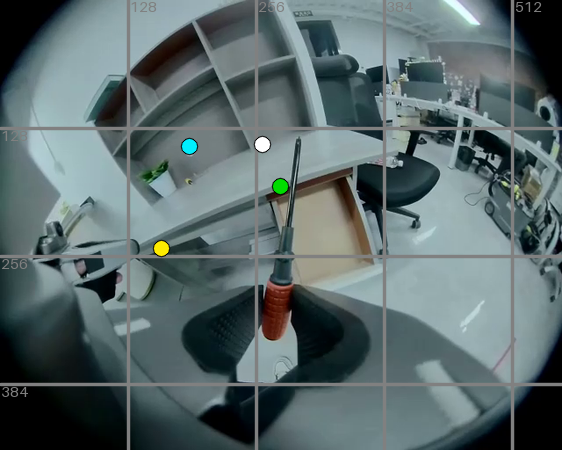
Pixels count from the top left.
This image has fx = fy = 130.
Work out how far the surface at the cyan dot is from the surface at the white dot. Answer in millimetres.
Roughly 362 millimetres.
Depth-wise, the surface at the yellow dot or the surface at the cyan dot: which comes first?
The surface at the yellow dot.
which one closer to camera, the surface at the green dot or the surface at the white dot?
The surface at the green dot.
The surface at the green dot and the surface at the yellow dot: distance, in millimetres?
Roughly 459 millimetres.
